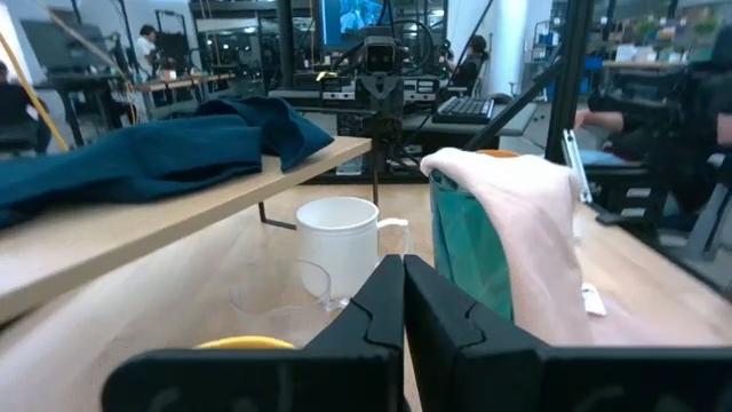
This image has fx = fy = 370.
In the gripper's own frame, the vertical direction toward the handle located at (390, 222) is down.
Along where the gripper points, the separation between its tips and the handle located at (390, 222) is 27.1 cm.
